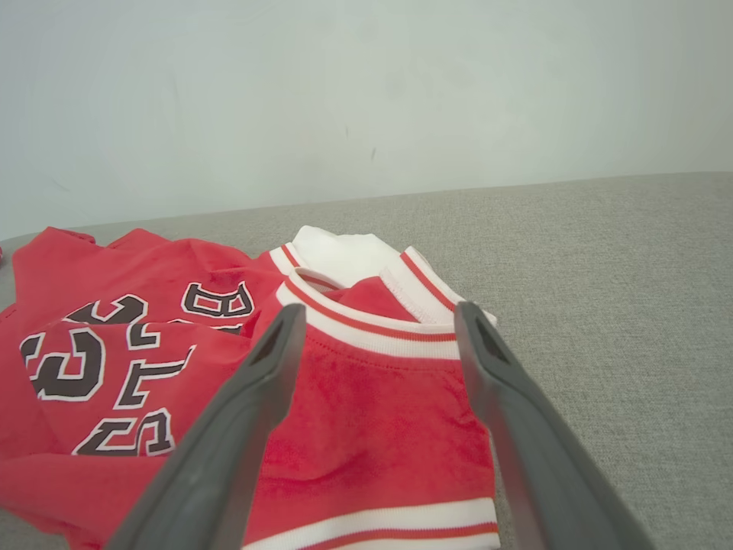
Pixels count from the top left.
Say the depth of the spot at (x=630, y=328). 0.194 metres.
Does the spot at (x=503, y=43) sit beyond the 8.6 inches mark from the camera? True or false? True.
